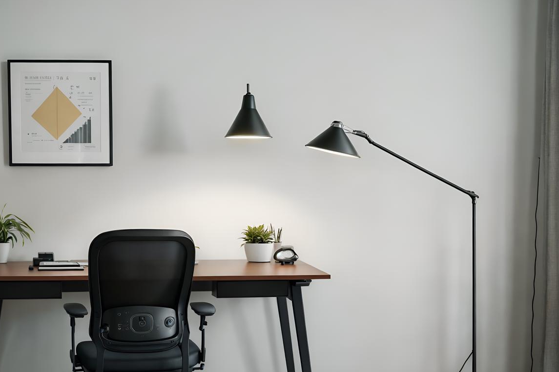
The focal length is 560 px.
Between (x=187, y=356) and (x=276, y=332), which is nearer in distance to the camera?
(x=187, y=356)

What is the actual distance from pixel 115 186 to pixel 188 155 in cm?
43

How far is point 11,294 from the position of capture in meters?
2.47

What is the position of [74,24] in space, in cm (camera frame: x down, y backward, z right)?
(-88, -304, -111)

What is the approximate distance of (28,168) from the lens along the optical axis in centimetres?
300

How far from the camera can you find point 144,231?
2.11 m

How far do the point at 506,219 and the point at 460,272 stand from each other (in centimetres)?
40

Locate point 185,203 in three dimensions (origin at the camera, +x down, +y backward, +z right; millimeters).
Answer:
(97, -3084, -521)

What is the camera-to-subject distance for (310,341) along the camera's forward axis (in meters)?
3.13

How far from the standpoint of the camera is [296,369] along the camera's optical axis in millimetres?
3122

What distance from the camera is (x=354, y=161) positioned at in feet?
10.5

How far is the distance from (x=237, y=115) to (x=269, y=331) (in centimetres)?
121

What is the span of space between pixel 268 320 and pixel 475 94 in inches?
68.0

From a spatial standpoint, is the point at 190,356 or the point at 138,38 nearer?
the point at 190,356

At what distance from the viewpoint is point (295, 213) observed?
3157mm

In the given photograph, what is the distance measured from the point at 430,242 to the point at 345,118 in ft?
2.80

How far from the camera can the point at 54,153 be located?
9.83 feet

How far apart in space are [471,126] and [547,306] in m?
1.07

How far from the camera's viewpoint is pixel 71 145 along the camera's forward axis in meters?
3.01

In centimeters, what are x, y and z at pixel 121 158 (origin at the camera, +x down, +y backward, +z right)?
(-15, -306, -87)
